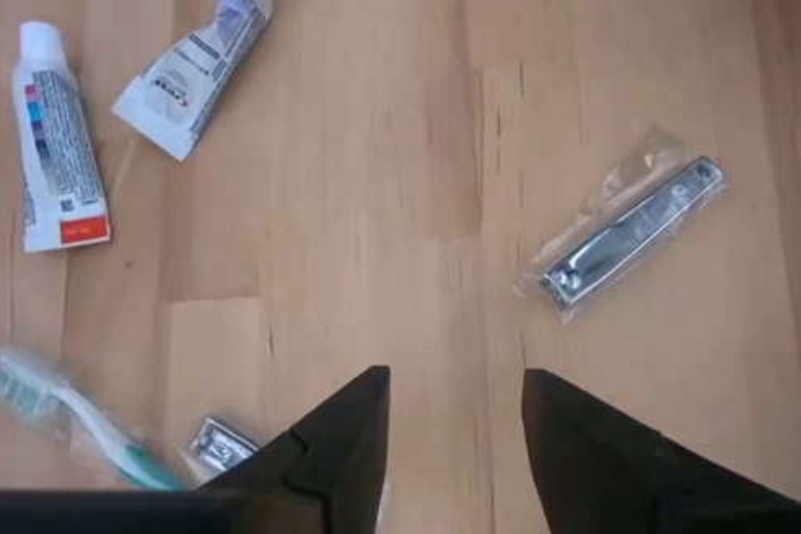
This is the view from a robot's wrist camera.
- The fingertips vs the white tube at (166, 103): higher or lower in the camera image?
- Lower.
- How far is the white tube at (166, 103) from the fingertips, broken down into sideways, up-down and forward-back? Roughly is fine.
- 12 centimetres to the left; 5 centimetres up; 15 centimetres forward.
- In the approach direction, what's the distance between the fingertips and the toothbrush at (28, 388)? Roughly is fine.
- 9 centimetres.
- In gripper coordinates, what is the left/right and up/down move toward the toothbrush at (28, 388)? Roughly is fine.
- 17 centimetres to the left; 5 centimetres down.
